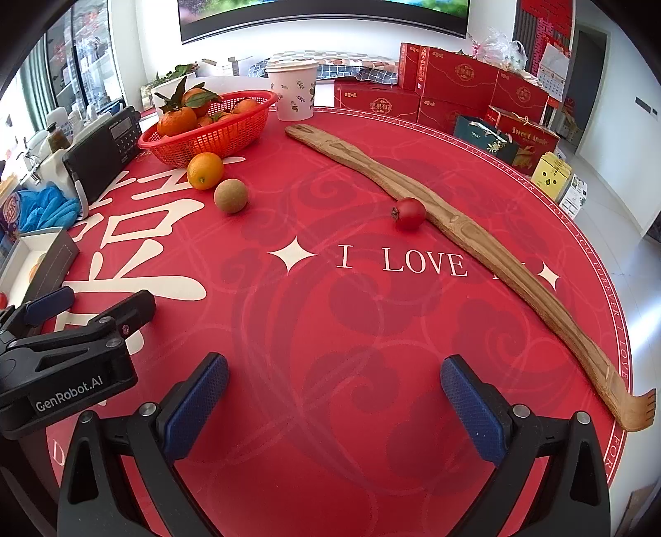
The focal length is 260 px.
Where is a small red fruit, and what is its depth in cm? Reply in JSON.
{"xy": [409, 213], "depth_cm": 15.1}
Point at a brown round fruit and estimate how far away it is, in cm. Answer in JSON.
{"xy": [231, 196], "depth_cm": 15.9}
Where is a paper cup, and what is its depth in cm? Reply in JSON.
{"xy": [294, 89], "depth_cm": 24.9}
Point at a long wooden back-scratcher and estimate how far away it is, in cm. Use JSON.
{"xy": [450, 223], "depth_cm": 15.8}
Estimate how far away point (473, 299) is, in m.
0.13
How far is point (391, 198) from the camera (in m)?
0.18
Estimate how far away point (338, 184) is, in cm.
19.4
